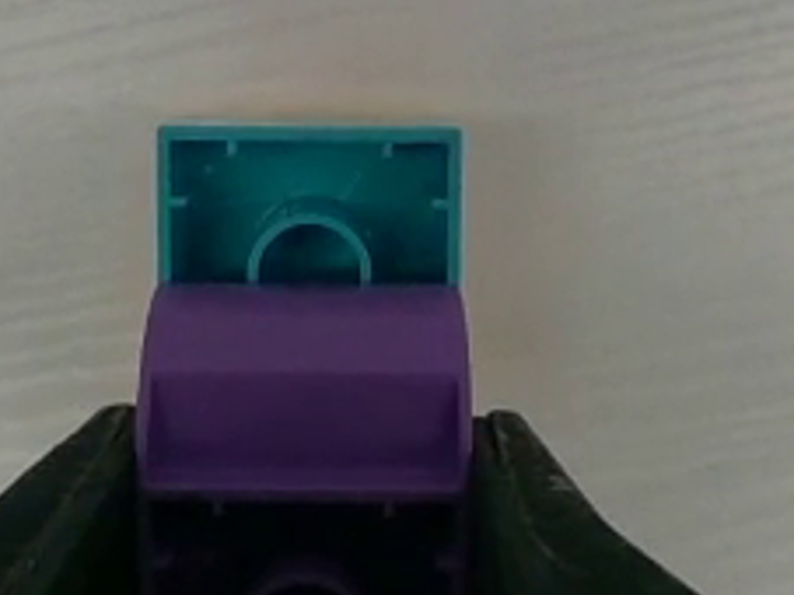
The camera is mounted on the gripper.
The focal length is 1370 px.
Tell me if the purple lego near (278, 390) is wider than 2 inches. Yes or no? No.
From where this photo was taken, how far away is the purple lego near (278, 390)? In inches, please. The depth is 5.0 inches.
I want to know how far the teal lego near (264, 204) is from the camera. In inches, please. Depth: 5.9 inches.
